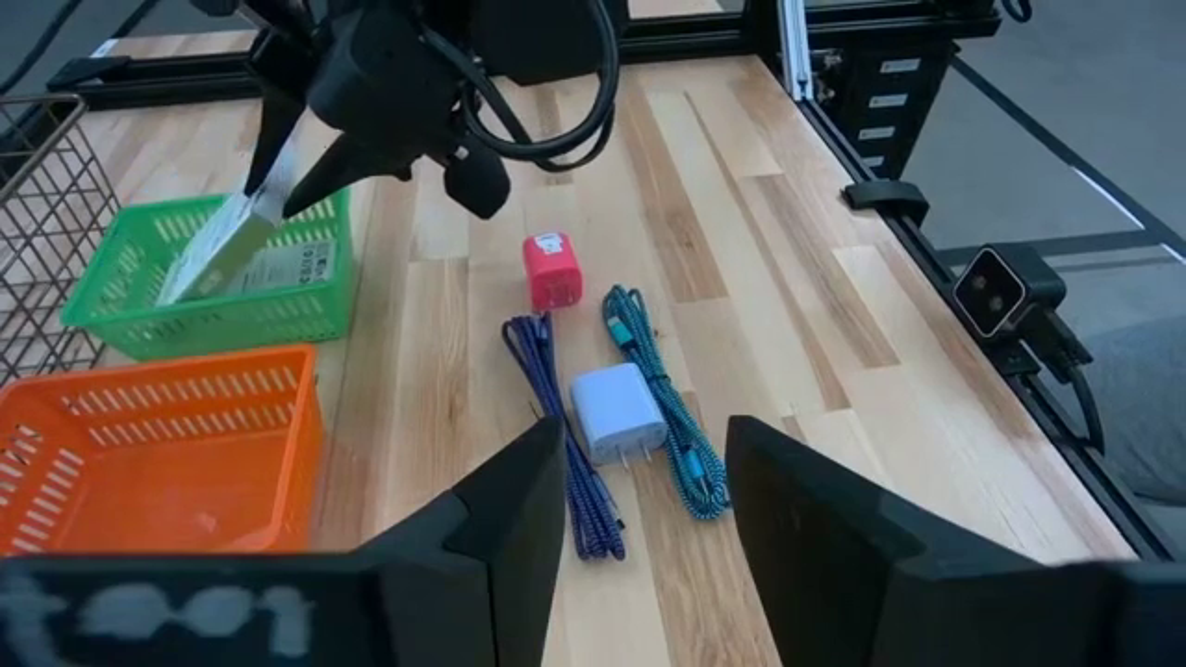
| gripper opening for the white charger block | 42 mm |
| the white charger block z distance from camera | 317 mm |
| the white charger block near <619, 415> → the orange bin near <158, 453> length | 258 mm |
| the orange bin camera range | 332 mm |
